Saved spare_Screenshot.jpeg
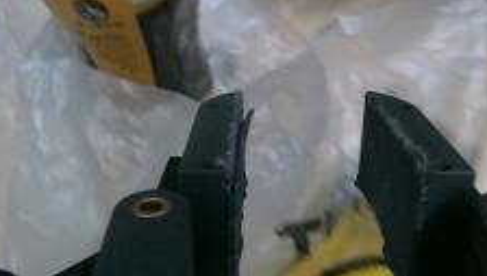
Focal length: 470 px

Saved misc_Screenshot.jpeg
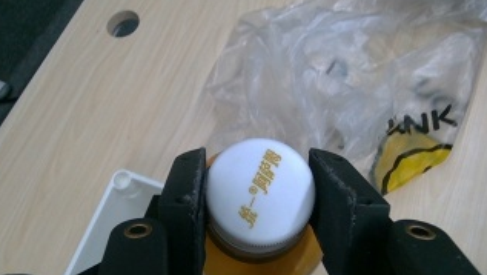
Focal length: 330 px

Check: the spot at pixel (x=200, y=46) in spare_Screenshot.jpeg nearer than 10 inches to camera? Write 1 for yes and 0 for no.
1
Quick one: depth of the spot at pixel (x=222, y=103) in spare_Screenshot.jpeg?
4.0 inches.
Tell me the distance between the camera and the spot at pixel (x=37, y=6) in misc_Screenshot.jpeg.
58.6 inches.
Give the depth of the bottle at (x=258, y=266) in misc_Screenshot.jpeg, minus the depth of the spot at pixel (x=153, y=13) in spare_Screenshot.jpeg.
-2.3 inches.
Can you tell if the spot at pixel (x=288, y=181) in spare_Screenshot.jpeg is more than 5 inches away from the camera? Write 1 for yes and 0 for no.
1
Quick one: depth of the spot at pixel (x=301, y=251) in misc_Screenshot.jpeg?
3.8 inches.
